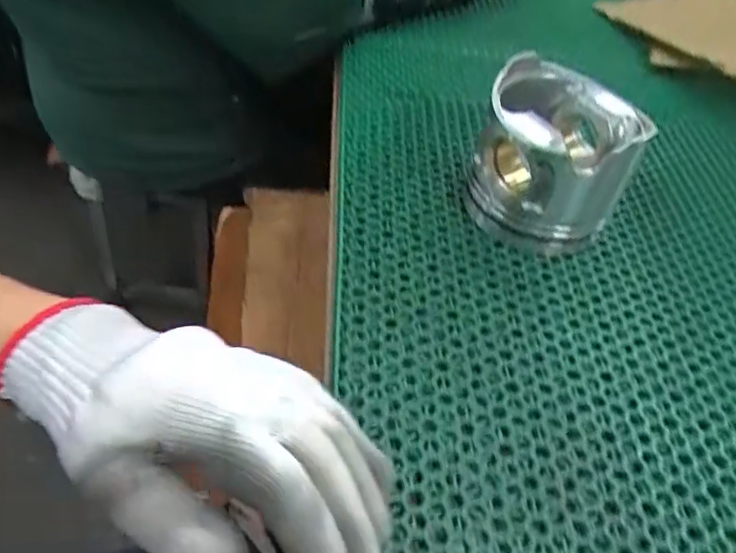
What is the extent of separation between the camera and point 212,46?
0.631 meters

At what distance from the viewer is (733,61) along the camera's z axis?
2.012ft

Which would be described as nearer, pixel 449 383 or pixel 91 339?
pixel 91 339

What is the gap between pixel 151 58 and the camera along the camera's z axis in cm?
63.5

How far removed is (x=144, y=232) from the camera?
1.021 m

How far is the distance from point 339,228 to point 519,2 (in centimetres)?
50.6

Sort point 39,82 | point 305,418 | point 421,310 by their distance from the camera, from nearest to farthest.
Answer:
point 305,418, point 421,310, point 39,82

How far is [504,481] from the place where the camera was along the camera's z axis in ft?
1.053

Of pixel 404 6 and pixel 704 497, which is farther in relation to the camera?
pixel 404 6

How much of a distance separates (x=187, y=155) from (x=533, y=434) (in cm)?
64.2

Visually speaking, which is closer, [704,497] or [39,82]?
[704,497]

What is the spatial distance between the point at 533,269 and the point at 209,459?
0.962 feet

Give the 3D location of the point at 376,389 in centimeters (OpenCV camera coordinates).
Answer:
(0.5, 6.6, 35.0)

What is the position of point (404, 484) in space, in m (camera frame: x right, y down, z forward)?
(0.019, 0.108, 0.312)

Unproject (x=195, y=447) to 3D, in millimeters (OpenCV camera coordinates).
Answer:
(-60, 59, 207)

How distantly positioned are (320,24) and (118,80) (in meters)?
0.249

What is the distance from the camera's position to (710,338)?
1.333 feet

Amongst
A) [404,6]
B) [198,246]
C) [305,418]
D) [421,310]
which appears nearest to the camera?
[305,418]

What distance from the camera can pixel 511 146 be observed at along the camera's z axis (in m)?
0.424

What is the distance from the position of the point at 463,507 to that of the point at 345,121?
35.5 cm

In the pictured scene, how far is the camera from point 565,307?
0.409m

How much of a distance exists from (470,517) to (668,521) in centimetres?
10.5

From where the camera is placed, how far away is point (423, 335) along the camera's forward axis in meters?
0.381
